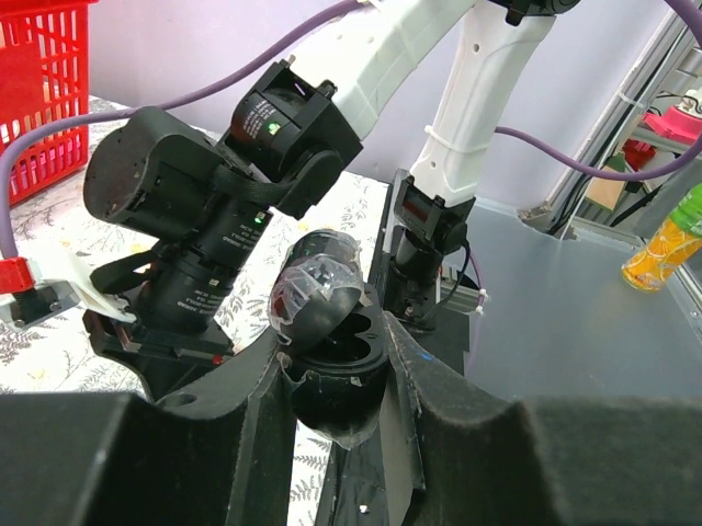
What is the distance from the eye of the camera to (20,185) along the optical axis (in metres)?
0.51

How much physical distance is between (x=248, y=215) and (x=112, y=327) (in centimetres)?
11.7

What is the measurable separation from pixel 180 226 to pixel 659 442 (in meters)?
0.26

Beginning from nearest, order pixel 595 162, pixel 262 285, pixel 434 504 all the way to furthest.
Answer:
pixel 434 504 → pixel 262 285 → pixel 595 162

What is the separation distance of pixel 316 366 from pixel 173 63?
2.687 feet

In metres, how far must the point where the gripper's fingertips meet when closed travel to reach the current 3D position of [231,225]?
0.17

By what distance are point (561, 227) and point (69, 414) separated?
85.9cm

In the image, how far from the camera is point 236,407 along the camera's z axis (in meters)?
0.07

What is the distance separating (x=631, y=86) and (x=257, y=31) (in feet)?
1.93

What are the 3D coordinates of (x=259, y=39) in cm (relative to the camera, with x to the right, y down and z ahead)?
(-13.8, -37.7, 70.8)

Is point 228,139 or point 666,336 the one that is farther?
point 666,336

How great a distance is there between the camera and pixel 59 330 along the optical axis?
41.3 cm

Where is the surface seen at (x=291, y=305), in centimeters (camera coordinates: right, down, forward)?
(-1.1, 0.9, 9.6)

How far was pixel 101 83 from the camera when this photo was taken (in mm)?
803

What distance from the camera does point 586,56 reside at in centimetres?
64.4

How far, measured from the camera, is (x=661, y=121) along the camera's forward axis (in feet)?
3.98

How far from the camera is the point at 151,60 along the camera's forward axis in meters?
0.76

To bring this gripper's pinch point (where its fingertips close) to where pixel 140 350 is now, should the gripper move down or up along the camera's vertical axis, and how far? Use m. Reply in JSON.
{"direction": "down", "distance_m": 0.037}

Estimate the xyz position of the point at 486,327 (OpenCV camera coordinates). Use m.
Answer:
(0.187, 0.078, 0.559)

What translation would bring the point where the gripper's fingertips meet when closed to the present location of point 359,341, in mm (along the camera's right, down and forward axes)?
(6, 1, -42)

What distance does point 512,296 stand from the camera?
24.40 inches

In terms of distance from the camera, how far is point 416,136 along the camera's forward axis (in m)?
0.77

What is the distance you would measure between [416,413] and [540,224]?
805mm

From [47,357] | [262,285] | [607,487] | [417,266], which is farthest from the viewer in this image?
[417,266]

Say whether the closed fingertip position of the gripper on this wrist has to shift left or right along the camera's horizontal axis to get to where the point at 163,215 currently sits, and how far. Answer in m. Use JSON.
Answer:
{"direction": "left", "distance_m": 0.102}

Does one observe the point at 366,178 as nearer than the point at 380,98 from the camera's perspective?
No

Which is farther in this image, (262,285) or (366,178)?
(366,178)
